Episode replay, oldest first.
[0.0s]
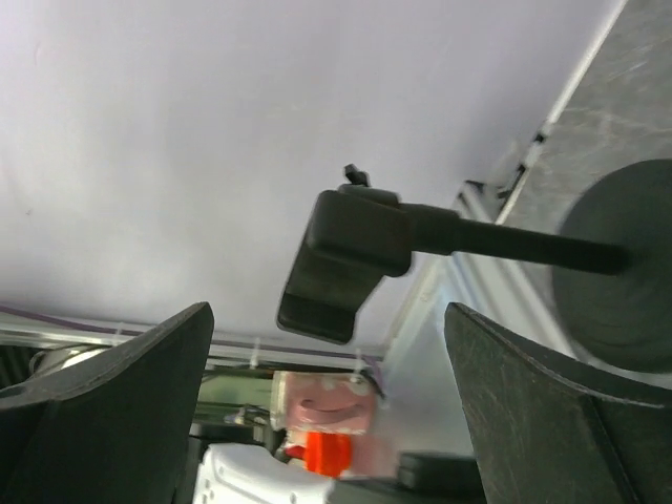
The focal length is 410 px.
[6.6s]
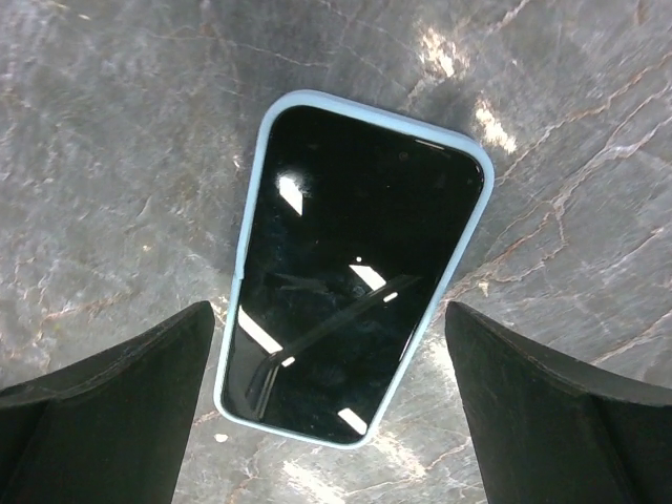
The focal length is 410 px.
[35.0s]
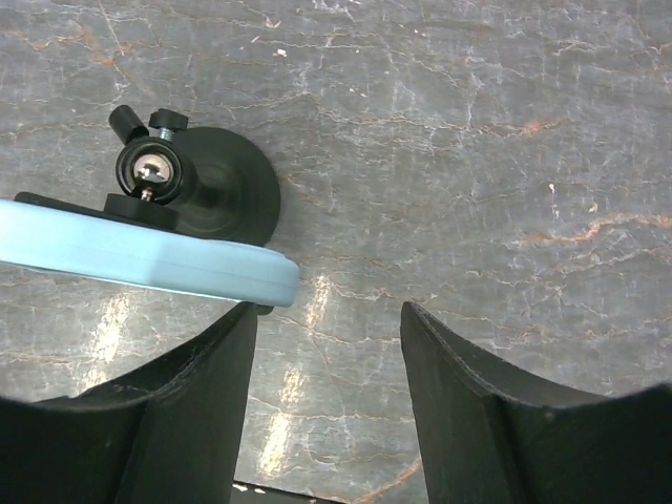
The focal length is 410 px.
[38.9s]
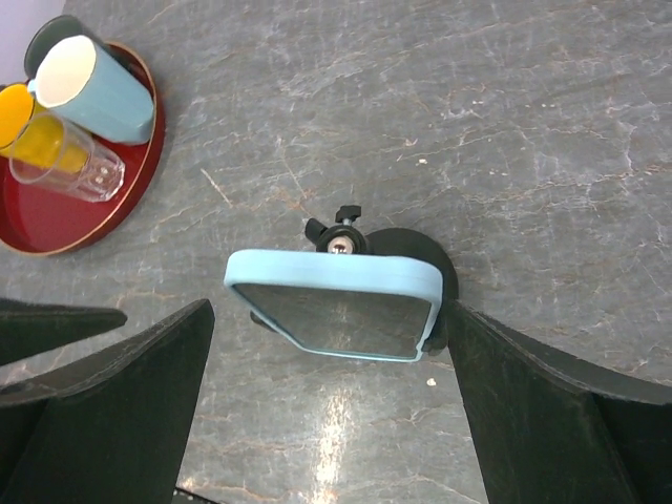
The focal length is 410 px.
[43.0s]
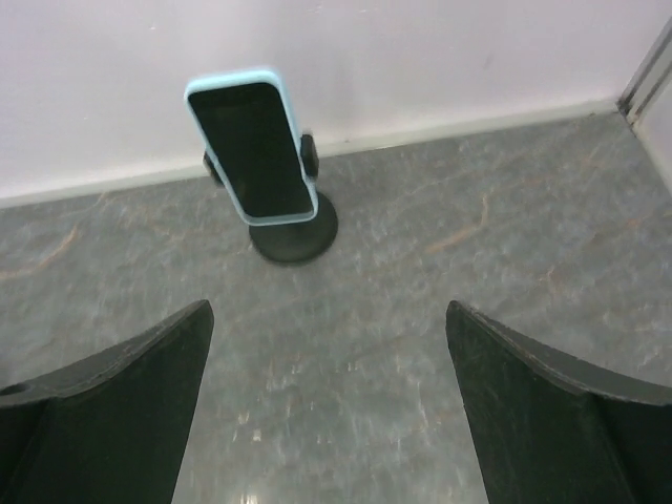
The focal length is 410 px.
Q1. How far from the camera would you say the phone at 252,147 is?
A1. 32 cm.

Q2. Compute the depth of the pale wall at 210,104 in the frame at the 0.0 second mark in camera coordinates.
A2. 36 cm.

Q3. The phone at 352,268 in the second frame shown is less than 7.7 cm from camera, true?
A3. No.

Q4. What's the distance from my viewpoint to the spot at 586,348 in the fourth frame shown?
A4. 32 cm.

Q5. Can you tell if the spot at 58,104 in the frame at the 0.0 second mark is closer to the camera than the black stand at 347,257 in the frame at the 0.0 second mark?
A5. No.

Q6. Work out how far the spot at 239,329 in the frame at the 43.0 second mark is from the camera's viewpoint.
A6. 47 cm.

